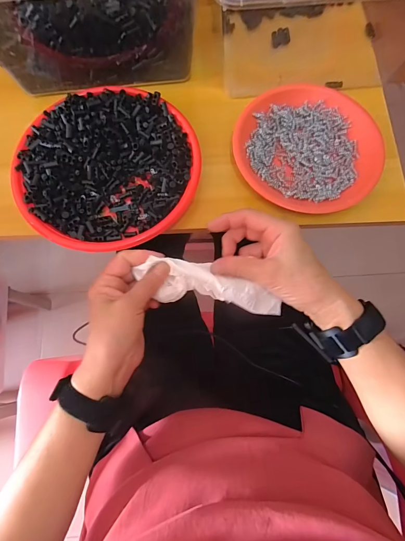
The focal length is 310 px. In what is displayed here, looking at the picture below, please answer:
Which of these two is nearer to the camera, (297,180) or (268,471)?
(268,471)

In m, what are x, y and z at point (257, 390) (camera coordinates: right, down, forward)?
(0.080, 0.174, 0.446)

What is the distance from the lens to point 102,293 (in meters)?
0.300

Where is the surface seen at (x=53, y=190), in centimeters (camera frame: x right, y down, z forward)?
(-19.0, -10.2, 39.1)

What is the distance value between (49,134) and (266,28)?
0.375 metres

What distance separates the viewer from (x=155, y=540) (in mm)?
214

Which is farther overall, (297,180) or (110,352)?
(297,180)

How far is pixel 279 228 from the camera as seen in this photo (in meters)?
0.296

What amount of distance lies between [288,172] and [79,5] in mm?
327

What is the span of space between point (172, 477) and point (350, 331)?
21.2cm

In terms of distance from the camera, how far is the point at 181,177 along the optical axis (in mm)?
397

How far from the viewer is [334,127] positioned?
43.4cm

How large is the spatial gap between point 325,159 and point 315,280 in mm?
223

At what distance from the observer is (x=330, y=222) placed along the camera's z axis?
386 millimetres

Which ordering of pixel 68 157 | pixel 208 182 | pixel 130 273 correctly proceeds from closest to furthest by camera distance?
pixel 130 273 < pixel 68 157 < pixel 208 182

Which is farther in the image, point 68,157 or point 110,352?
point 68,157

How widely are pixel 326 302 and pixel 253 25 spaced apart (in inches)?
18.60

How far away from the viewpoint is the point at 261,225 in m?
0.303

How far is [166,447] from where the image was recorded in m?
0.330

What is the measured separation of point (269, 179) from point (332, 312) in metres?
0.210

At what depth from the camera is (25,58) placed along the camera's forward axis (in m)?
0.401

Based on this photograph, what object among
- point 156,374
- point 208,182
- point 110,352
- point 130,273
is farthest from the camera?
point 156,374

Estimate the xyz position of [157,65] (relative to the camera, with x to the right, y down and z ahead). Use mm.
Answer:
(-64, -289, 434)
